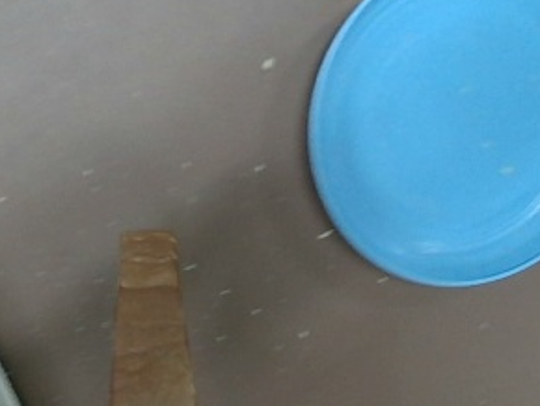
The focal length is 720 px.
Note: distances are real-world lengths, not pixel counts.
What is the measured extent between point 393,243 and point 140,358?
325mm

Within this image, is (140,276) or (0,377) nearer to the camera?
(140,276)

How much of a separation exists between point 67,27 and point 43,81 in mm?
33

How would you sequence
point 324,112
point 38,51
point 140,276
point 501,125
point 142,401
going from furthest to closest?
point 501,125 → point 324,112 → point 38,51 → point 140,276 → point 142,401

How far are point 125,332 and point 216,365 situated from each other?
1.024 ft

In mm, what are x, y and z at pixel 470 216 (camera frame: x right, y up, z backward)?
(127, -10, -475)

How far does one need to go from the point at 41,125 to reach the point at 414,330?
0.275m

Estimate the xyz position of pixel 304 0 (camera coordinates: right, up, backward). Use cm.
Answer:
(1.9, 11.7, -43.8)

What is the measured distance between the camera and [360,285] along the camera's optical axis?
1.564 feet

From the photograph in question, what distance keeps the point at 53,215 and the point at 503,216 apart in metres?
0.285

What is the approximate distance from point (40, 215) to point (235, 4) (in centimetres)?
16.9

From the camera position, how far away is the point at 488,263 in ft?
1.553

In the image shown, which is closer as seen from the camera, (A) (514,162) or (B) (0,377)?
(B) (0,377)

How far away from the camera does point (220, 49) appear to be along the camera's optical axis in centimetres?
43.3

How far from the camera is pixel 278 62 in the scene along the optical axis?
44.1cm

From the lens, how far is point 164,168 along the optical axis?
43.8cm

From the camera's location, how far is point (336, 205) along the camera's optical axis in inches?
17.31

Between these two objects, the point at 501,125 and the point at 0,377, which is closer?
the point at 0,377

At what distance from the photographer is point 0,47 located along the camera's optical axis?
16.05 inches

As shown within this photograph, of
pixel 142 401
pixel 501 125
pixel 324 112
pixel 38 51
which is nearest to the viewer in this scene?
pixel 142 401

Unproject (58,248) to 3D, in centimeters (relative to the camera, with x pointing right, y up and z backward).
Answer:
(-13.0, -2.8, -43.3)

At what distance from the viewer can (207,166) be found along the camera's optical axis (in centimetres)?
44.3

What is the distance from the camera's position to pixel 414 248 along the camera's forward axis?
46.7 cm
